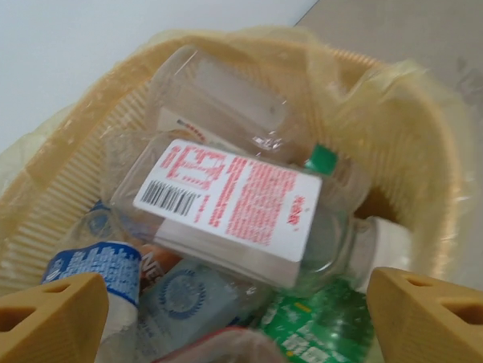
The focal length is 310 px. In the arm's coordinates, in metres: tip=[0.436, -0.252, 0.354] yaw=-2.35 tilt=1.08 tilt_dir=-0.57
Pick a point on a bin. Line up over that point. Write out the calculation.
Bin: pixel (432, 147)
Going straight down, the gripper lands at: (297, 325)
Error right in the picture ~ 0.075 m
Error up in the picture ~ 0.057 m
Picture right, in the arm's axes = (cos(yaw), sin(yaw)) = (cos(-2.35), sin(-2.35)) = (-0.703, -0.711)
Picture up, in the arm's axes = (-sin(yaw), cos(yaw)) = (0.711, -0.703)
Move = error right * picture right + error up * picture up = 0.075 * (-0.703, -0.711) + 0.057 * (0.711, -0.703) = (-0.012, -0.093) m
Target = tip + move = (0.436, -0.252) + (-0.012, -0.093) = (0.424, -0.345) m
Length of the move = sqrt((-0.012)**2 + (-0.093)**2) = 0.094 m
Lined up before the move (within 0.02 m)? 0.094 >= 0.02, so no
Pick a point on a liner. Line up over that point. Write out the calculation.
Liner: pixel (395, 83)
Going straight down, the gripper lands at: (297, 325)
Error right in the picture ~ 0.068 m
Error up in the picture ~ 0.090 m
Picture right, in the arm's axes = (cos(yaw), sin(yaw)) = (cos(-2.35), sin(-2.35)) = (-0.703, -0.711)
Picture up, in the arm's axes = (-sin(yaw), cos(yaw)) = (0.711, -0.703)
Move = error right * picture right + error up * picture up = 0.068 * (-0.703, -0.711) + 0.090 * (0.711, -0.703) = (0.016, -0.112) m
Target = tip + move = (0.436, -0.252) + (0.016, -0.112) = (0.452, -0.364) m
Length of the move = sqrt(0.016**2 + (-0.112)**2) = 0.113 m
Lined up before the move (within 0.02 m)? 0.113 >= 0.02, so no
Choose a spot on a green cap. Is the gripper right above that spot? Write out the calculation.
Green cap: pixel (323, 157)
Going straight down, the gripper lands at: (297, 325)
Error right in the picture ~ 0.030 m
Error up in the picture ~ 0.101 m
Picture right, in the arm's axes = (cos(yaw), sin(yaw)) = (cos(-2.35), sin(-2.35)) = (-0.703, -0.711)
Picture up, in the arm's axes = (-sin(yaw), cos(yaw)) = (0.711, -0.703)
Move = error right * picture right + error up * picture up = 0.030 * (-0.703, -0.711) + 0.101 * (0.711, -0.703) = (0.051, -0.092) m
Target = tip + move = (0.436, -0.252) + (0.051, -0.092) = (0.487, -0.344) m
Length of the move = sqrt(0.051**2 + (-0.092)**2) = 0.105 m
Lined up (within 0.02 m)? 0.105 >= 0.02, so no
